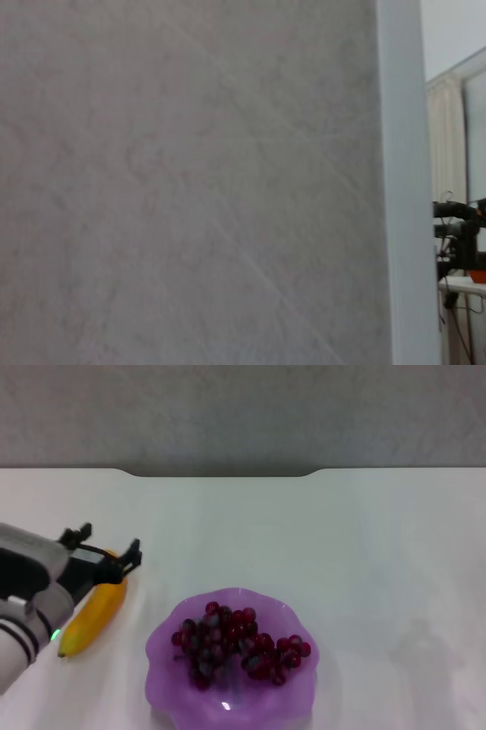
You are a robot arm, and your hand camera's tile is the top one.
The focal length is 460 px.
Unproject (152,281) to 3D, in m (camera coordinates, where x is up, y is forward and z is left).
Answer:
(-0.104, 0.493, 0.102)

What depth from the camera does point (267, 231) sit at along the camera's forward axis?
1.664ft

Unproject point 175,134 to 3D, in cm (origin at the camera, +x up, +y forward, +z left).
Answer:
(5.4, 50.5, 8.0)

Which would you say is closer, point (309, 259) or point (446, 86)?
point (309, 259)

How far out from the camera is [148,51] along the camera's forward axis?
20.11 inches

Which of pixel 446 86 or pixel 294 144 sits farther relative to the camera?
pixel 446 86

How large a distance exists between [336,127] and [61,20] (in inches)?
12.73

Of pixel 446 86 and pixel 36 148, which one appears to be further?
pixel 446 86

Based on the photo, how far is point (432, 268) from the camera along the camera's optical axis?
51.4cm

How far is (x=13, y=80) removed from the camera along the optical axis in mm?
493

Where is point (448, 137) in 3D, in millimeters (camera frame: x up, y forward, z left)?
(296, 2972, -1283)

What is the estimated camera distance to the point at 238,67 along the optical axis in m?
0.519

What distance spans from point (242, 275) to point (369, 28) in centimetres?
32.1

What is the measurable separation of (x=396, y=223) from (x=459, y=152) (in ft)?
8.936

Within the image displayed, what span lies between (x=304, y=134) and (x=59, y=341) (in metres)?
0.341

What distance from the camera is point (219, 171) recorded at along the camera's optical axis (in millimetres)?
506

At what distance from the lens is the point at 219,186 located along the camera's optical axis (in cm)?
50.5

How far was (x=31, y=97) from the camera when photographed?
0.494 meters

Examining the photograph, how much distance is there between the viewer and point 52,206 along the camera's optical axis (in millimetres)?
486

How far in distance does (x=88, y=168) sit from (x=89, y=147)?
0.87 inches

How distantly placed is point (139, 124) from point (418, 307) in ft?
1.203
